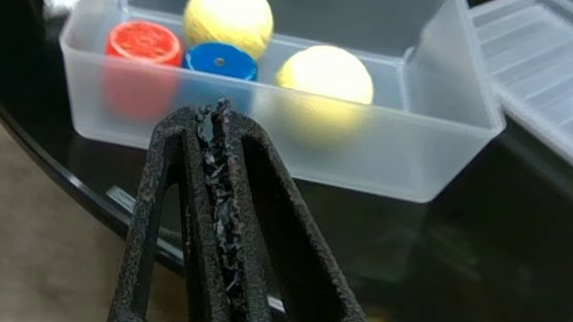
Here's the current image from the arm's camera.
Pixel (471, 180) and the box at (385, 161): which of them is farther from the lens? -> Pixel (471, 180).
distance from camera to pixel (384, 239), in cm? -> 42.3cm.
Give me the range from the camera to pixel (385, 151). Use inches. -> 16.0in.
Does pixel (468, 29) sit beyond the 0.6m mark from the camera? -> No.
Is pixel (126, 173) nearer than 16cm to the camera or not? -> No.
